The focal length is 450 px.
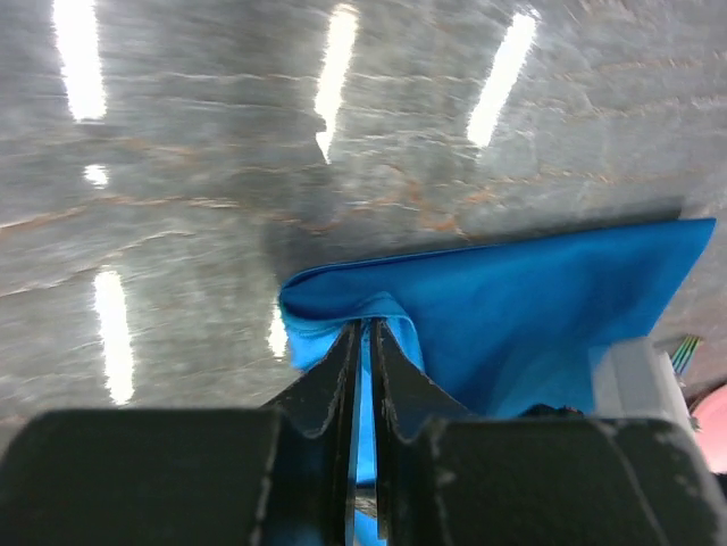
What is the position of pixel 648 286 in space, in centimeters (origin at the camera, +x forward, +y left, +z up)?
(21.5, -13.6, -0.5)

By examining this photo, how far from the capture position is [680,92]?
0.532 ft

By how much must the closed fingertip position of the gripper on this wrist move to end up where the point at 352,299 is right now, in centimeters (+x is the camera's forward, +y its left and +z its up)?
(2.2, 0.5, 0.9)

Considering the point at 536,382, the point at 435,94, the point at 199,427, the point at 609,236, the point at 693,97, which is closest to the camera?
the point at 199,427

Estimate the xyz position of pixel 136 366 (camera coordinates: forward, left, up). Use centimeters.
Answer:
(18.2, 9.6, -3.8)

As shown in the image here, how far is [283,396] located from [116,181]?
0.285ft

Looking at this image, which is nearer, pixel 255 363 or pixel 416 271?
pixel 416 271

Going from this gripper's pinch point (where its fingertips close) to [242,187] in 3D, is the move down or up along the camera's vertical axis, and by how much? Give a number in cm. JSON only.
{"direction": "up", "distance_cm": 4.6}

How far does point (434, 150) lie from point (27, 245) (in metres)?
0.131

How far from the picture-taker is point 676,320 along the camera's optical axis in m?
0.284

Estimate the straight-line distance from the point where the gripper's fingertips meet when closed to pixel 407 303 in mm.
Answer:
37

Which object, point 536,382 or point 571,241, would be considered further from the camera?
point 536,382

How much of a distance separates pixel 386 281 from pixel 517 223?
6.0 cm

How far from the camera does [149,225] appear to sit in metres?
0.141

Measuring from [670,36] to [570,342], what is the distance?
0.459 feet

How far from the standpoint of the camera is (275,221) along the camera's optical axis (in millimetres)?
153

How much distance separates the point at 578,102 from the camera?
0.502 ft

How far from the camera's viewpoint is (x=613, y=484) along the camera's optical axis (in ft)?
0.101

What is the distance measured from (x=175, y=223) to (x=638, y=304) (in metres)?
0.214

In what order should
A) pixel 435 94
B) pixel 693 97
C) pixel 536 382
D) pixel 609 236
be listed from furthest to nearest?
pixel 536 382 > pixel 609 236 > pixel 693 97 > pixel 435 94

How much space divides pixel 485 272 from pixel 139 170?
0.431 feet

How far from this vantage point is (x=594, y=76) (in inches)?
5.82

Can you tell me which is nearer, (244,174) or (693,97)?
(244,174)

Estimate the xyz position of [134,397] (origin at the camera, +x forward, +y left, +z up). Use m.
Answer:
(0.194, 0.103, -0.054)

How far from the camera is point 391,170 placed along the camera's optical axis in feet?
0.496

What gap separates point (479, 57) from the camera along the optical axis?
0.133 metres

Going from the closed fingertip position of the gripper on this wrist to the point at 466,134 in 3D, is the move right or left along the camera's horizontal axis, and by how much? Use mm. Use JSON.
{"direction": "right", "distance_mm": 34}
